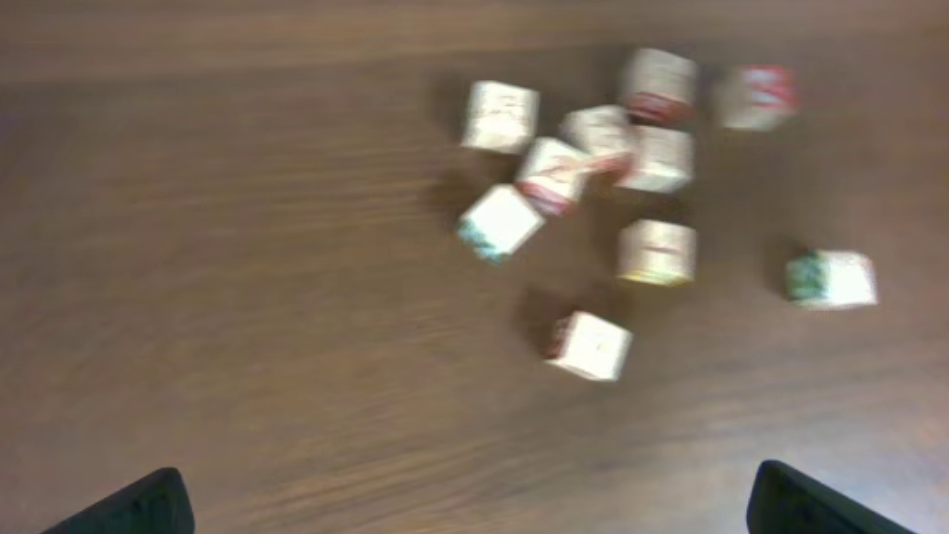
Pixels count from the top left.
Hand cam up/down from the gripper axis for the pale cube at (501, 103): up
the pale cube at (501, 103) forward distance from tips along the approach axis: 27.4 cm
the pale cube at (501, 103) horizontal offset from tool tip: 1.6 cm to the right
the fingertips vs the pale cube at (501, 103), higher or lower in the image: lower
